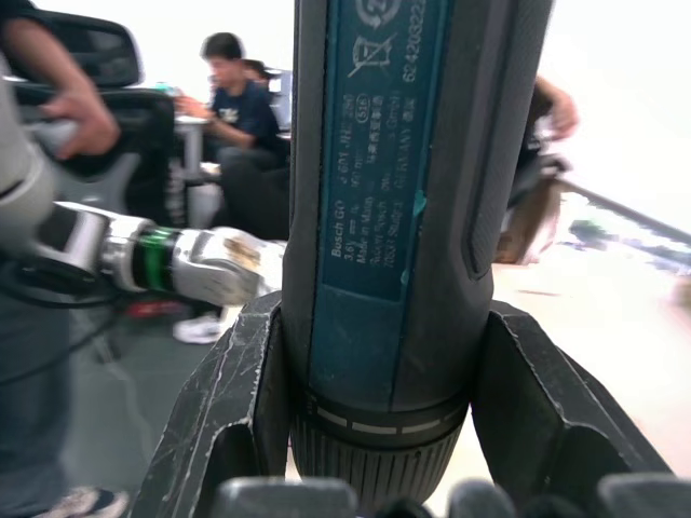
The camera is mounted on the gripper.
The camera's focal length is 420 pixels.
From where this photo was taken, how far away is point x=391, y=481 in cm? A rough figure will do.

8 centimetres

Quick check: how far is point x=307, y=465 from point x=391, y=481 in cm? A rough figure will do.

2 centimetres

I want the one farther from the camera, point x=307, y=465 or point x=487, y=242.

point x=307, y=465

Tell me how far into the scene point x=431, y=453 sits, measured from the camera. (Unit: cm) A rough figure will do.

8 centimetres

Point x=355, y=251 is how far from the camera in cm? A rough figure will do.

6 centimetres

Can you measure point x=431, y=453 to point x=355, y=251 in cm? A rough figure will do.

4 centimetres

